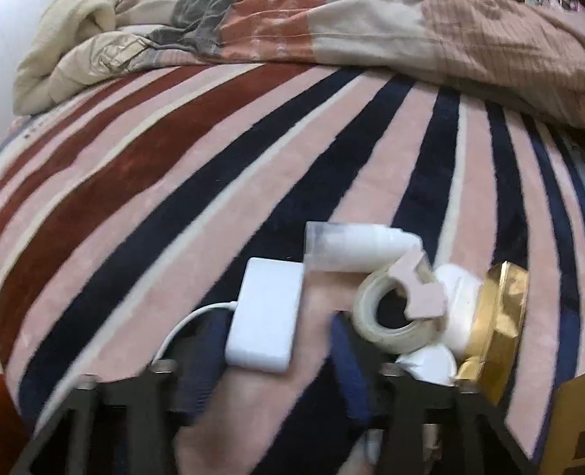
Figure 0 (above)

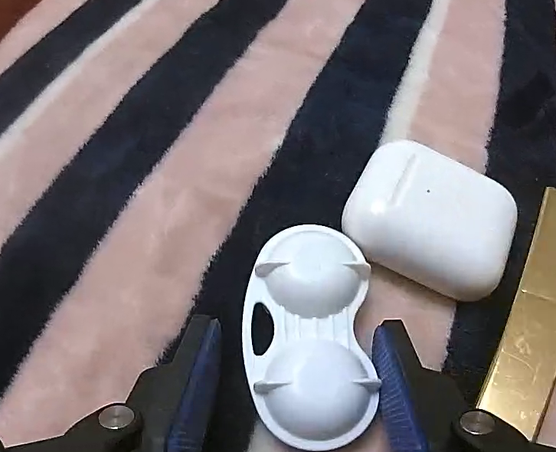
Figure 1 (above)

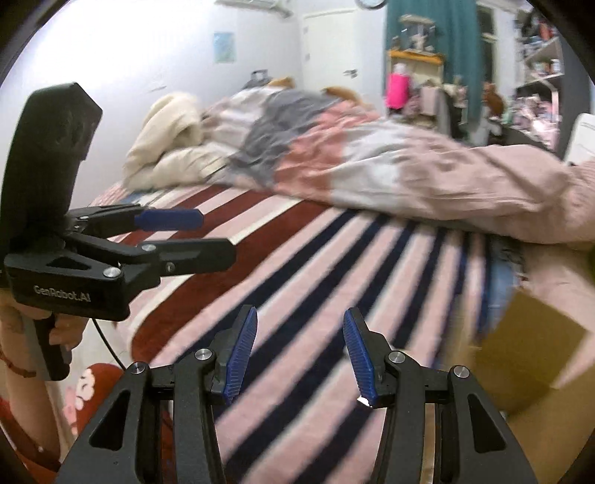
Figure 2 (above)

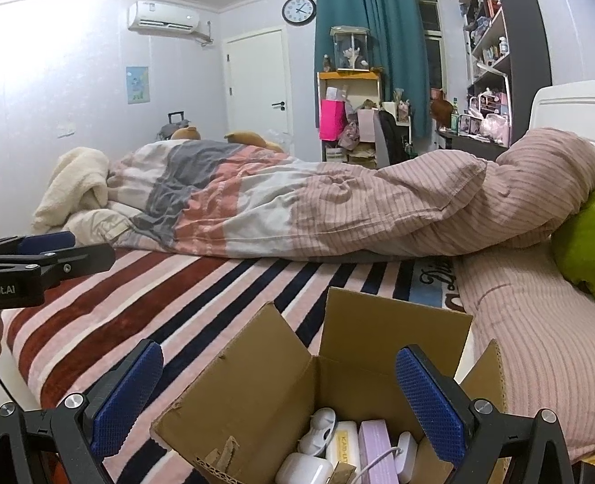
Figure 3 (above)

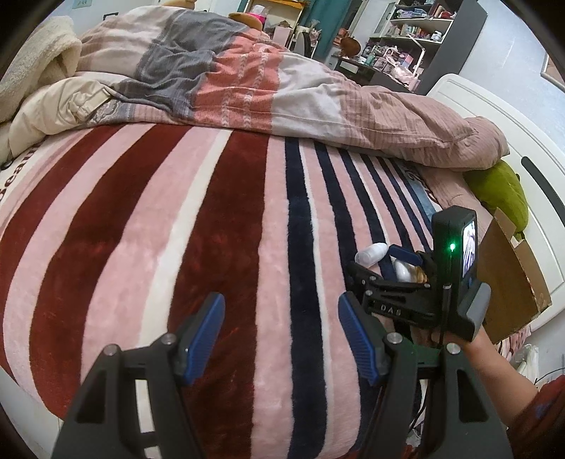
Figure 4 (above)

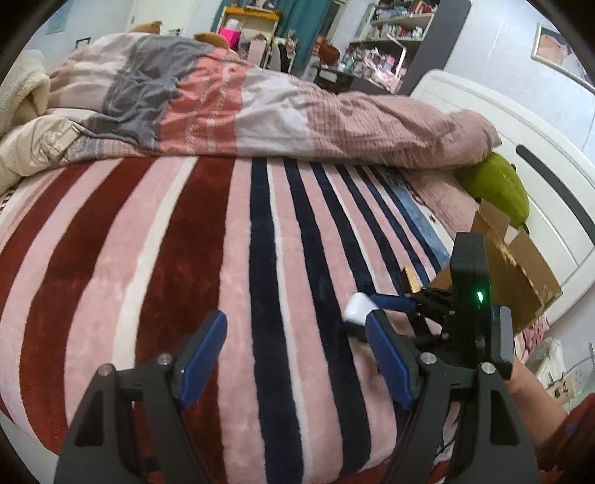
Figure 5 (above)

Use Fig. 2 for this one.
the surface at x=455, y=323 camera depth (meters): 0.277
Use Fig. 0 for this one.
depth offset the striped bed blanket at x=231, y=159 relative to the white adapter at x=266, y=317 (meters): 0.082
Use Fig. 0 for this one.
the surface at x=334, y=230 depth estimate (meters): 0.131
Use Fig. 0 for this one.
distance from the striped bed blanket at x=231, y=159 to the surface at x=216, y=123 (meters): 0.065
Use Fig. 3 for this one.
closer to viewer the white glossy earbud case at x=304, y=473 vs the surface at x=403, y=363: surface at x=403, y=363
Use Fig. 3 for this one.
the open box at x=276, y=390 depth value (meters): 0.199
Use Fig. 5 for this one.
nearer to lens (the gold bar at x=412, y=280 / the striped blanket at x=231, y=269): striped blanket
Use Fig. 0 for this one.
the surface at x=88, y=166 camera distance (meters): 0.207
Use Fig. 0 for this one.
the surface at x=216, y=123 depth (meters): 0.229
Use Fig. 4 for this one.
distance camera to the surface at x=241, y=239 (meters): 0.227
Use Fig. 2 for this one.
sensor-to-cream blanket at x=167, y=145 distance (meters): 0.602
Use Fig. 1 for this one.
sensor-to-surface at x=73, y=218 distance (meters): 0.144
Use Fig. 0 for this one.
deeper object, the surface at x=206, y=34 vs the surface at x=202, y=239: surface at x=206, y=34
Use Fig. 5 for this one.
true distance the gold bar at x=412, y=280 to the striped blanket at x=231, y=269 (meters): 0.260
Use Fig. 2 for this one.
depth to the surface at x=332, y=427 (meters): 0.197
